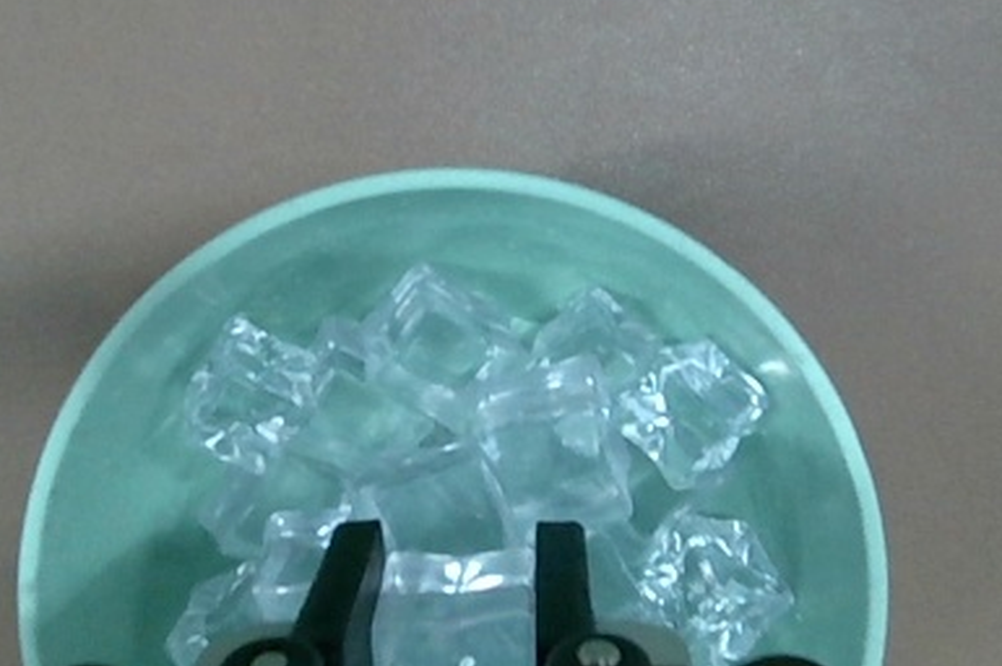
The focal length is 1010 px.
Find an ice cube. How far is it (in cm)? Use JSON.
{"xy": [248, 391], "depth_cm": 17.6}
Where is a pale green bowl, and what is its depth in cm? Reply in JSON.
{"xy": [115, 547], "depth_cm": 16.8}
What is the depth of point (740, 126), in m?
0.206
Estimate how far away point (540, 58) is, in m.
0.205
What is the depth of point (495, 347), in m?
0.181
